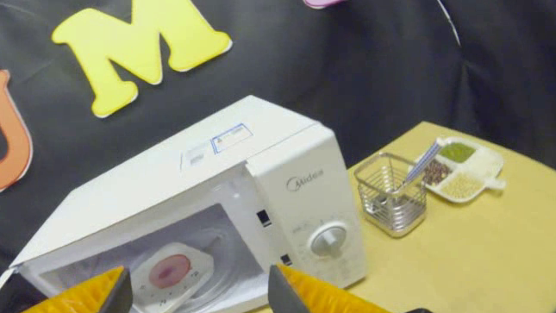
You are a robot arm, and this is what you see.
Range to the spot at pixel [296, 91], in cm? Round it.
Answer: 65
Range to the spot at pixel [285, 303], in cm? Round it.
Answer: 12
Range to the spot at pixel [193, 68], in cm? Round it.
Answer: 57
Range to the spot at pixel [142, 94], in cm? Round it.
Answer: 55
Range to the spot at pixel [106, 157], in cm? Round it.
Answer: 55
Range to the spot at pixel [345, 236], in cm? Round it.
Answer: 29
